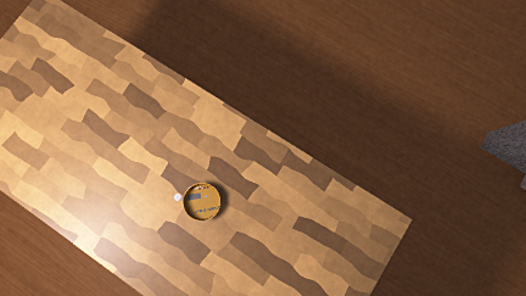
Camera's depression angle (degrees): 80
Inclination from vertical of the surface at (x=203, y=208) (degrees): 90
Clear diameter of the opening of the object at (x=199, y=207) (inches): 3.6
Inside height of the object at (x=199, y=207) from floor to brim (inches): 0.8
